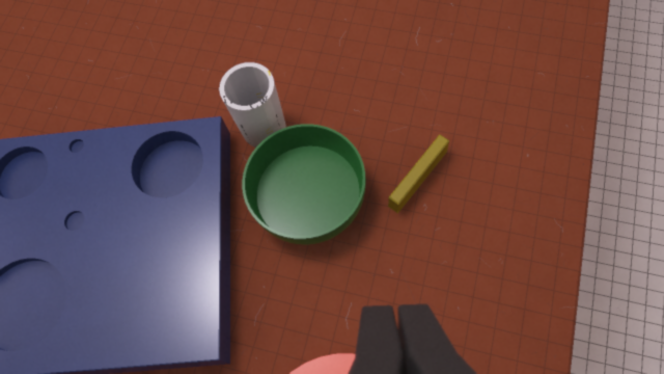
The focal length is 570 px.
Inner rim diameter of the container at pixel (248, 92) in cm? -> About 2.7 cm.
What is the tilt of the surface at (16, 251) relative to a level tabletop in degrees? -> About 0°.
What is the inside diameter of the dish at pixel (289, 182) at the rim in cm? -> About 6.9 cm.
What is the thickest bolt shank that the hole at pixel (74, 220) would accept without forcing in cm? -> About 1.2 cm.
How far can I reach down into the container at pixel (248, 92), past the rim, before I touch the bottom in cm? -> About 4.6 cm.
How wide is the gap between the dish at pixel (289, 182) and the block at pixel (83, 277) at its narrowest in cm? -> About 1.4 cm.
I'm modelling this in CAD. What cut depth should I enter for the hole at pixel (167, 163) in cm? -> About 1.3 cm.
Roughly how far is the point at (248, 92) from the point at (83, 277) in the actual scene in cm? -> About 14.7 cm.
